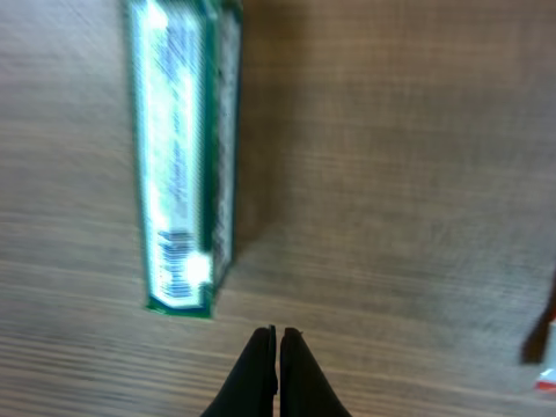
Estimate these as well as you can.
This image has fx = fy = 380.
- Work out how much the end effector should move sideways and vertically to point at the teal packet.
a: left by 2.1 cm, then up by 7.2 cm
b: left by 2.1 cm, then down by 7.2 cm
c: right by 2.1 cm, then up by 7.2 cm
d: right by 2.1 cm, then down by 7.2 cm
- a
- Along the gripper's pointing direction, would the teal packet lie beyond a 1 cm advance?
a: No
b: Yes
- b
